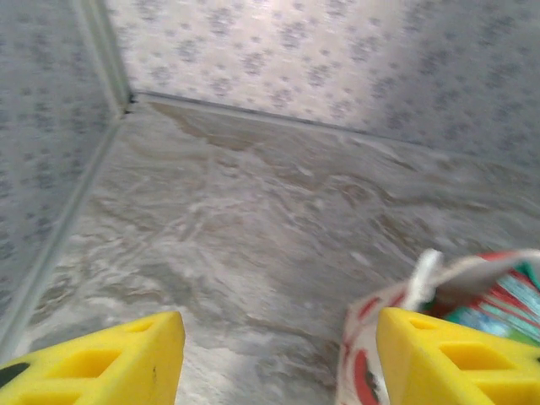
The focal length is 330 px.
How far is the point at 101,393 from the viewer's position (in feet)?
0.179

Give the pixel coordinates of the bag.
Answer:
[363, 359]

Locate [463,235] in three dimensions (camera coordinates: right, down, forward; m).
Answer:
(0.324, 0.056, 0.562)

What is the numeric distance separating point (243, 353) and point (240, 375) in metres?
0.026

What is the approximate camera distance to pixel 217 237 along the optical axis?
508mm

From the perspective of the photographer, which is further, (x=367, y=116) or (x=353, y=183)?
(x=367, y=116)

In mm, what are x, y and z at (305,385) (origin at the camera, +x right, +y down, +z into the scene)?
(39, 232, 418)

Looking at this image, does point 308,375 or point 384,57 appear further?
point 384,57

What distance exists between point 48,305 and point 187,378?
0.683ft

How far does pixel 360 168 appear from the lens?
0.612m

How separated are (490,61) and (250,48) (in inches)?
15.18

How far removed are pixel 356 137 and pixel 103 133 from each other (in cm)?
49.4

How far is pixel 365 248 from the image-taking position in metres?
0.528

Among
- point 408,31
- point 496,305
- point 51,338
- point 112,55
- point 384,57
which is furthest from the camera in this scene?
point 112,55

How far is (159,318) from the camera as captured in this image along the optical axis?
0.083 metres

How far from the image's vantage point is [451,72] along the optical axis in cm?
54.2

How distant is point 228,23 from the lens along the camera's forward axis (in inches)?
20.56

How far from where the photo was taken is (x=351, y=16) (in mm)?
488
